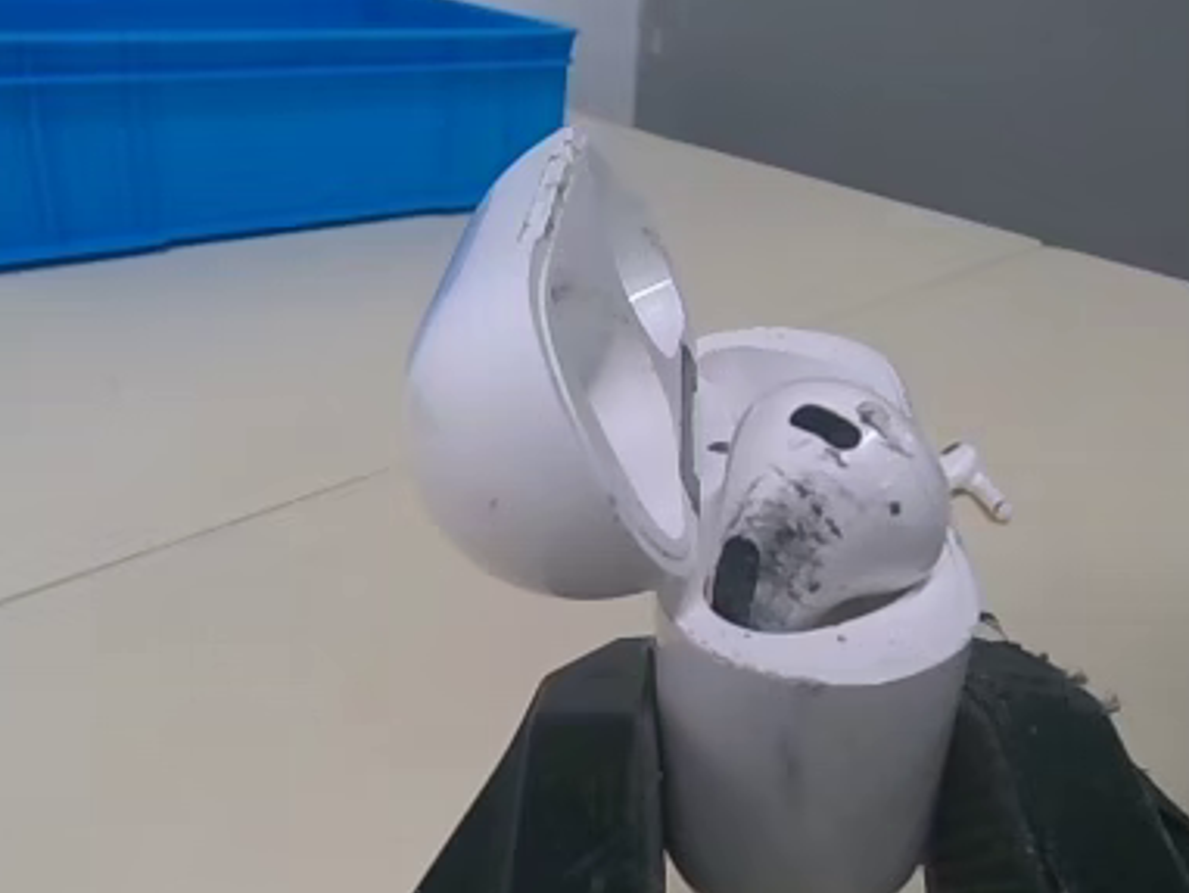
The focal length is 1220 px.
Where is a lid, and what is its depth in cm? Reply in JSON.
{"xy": [552, 359], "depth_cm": 6.7}
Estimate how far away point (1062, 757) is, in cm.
7.2
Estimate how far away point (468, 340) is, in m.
0.069
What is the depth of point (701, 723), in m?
0.075
